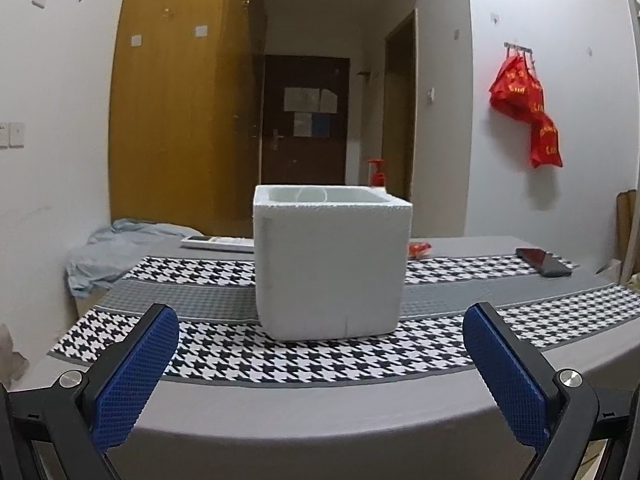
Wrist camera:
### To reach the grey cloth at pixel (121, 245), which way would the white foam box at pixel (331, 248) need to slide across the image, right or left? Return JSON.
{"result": "left"}

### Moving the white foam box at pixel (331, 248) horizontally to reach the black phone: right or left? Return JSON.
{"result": "right"}

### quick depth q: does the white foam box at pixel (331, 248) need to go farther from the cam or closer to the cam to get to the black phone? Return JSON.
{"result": "farther"}

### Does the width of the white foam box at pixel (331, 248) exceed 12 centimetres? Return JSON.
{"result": true}

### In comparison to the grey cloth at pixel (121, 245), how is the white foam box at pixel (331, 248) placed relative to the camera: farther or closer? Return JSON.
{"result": "closer"}

